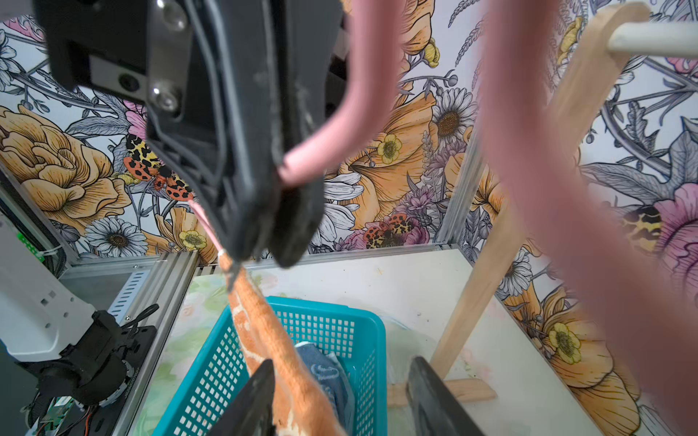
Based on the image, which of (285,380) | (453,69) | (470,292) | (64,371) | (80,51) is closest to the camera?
(80,51)

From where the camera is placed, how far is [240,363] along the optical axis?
407mm

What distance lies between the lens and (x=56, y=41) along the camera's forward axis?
78 millimetres

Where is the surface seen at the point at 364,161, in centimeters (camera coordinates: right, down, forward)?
(5.0, -14.3, 56.9)

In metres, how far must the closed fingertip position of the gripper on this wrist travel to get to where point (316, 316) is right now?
0.33

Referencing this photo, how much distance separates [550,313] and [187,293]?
74.2 centimetres

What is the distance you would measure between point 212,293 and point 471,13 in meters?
0.73

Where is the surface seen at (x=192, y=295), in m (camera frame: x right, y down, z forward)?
(-0.332, 0.138, 0.539)

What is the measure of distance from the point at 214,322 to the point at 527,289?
0.64 meters

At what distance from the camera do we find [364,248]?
28.32 inches

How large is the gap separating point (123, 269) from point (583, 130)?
0.82 metres

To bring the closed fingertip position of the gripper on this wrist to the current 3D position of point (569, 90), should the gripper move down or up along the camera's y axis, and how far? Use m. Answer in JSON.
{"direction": "up", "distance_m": 0.129}

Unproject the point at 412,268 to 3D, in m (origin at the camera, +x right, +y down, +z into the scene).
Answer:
(0.178, 0.097, 0.628)

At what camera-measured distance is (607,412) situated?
381 millimetres

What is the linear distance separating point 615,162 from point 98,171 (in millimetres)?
901

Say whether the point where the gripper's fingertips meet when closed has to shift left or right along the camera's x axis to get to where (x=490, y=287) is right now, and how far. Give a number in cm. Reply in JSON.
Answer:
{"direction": "right", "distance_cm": 14.8}

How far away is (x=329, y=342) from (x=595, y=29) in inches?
17.29

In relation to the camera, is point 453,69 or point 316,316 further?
point 453,69

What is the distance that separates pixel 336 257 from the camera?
2.195ft

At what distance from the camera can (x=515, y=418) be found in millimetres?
388

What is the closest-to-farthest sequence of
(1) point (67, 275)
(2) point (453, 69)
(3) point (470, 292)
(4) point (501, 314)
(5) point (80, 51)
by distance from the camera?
(5) point (80, 51) → (3) point (470, 292) → (2) point (453, 69) → (4) point (501, 314) → (1) point (67, 275)

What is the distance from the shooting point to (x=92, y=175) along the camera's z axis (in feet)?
1.64

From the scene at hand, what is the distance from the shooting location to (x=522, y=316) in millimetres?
518

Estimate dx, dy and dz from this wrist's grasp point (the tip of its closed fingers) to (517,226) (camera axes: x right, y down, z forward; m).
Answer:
(0.144, -0.052, 0.108)

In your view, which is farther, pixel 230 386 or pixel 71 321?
pixel 230 386

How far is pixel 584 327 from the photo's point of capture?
402mm

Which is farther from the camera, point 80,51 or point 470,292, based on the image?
point 470,292
